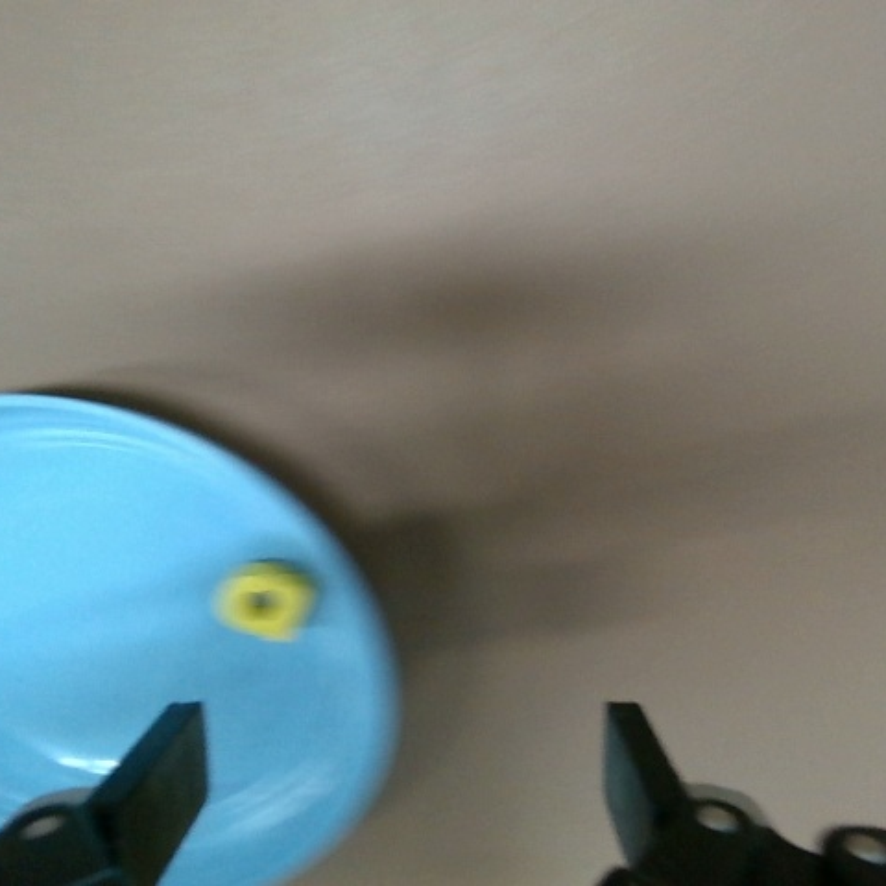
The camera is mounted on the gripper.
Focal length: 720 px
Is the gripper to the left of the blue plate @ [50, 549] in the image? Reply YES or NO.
NO.

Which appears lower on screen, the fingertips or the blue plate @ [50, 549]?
The fingertips.

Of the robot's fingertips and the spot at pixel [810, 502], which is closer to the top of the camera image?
The spot at pixel [810, 502].

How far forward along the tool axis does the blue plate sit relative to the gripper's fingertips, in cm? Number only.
6.6

